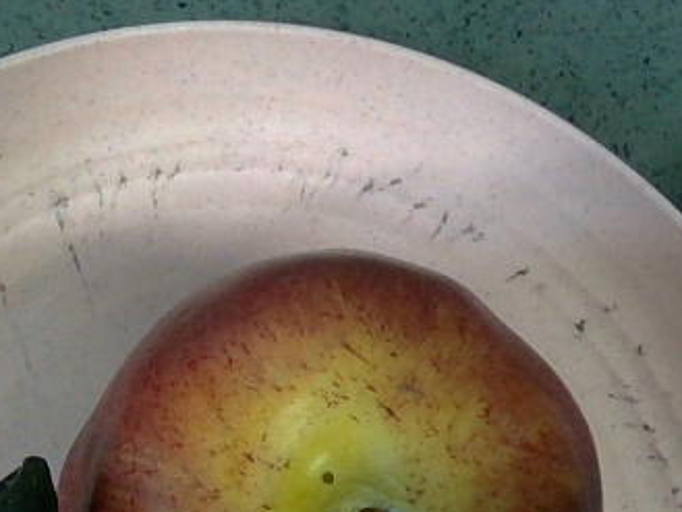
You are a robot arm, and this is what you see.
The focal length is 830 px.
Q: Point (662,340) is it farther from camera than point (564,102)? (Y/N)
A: N
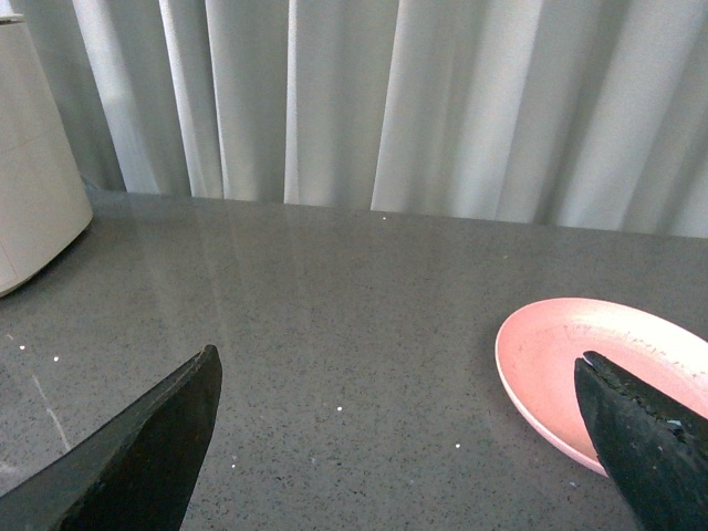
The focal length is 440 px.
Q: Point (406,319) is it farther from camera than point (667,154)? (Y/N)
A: N
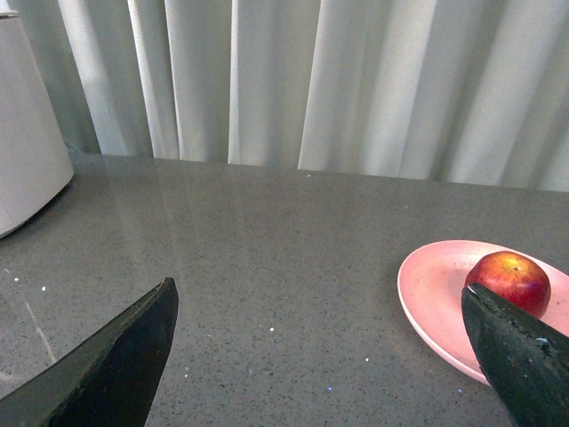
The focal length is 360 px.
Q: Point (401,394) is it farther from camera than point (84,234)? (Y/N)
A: N
